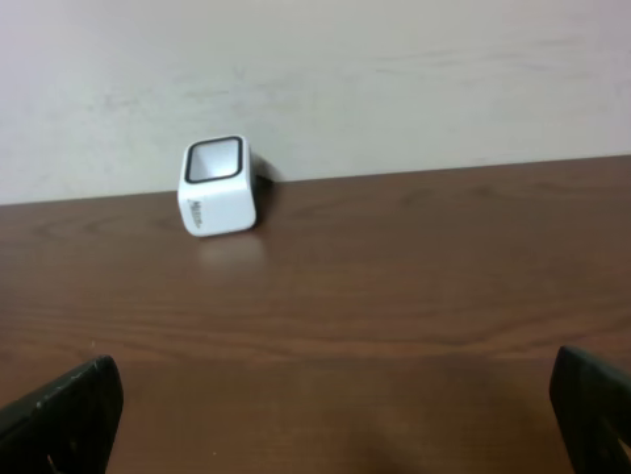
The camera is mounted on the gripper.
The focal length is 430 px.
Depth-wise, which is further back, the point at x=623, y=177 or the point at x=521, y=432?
the point at x=623, y=177
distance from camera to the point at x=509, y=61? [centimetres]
around 51.8 cm
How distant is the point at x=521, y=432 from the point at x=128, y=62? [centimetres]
around 62.3 cm
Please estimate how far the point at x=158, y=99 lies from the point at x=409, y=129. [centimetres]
around 35.7 cm
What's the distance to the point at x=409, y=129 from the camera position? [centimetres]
around 58.0 cm
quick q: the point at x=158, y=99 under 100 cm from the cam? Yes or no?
yes
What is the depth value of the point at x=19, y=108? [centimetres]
around 65.3 cm
